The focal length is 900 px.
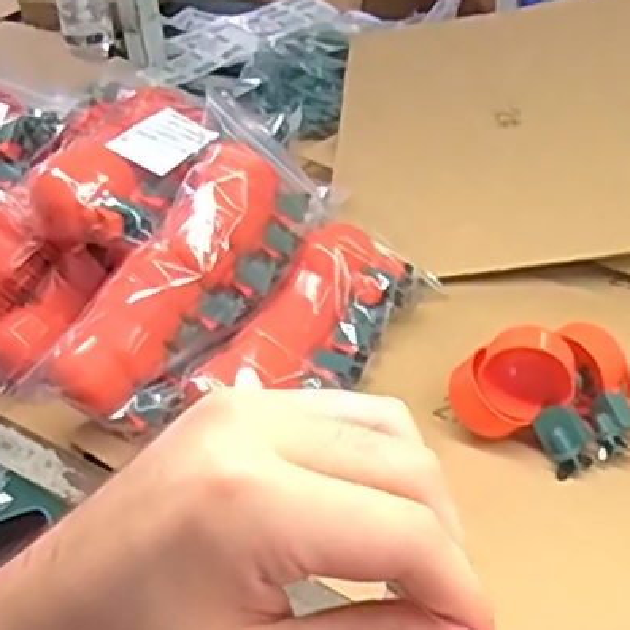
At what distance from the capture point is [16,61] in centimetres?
140.4

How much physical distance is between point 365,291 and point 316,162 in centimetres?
32.5

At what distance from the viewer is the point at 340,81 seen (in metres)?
1.098

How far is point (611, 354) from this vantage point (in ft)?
2.087

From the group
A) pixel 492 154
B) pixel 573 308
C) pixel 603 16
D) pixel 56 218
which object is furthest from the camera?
pixel 603 16

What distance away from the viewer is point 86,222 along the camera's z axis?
65.8 cm

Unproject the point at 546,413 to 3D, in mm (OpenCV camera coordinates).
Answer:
(157, 67, 617)

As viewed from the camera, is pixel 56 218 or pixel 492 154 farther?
pixel 492 154

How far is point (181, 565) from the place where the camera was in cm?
20.4

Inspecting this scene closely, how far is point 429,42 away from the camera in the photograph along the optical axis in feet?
3.723

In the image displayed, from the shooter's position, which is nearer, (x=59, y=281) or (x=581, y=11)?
(x=59, y=281)

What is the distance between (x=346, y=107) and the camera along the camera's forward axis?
3.368ft

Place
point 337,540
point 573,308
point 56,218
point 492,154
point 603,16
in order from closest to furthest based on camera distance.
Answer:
point 337,540, point 56,218, point 573,308, point 492,154, point 603,16

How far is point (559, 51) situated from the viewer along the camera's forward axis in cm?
102.2

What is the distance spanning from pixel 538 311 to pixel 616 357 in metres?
0.130

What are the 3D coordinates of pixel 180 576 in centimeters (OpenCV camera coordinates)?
(-3.1, 6.0, 20.5)

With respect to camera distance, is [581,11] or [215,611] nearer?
[215,611]

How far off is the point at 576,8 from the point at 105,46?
701 millimetres

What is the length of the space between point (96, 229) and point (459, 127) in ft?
1.474

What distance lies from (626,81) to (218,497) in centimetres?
87.8

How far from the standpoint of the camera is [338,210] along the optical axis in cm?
88.7

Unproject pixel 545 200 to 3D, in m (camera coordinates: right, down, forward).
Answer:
(0.214, -0.106, 0.851)

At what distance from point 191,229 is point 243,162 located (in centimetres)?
7.0
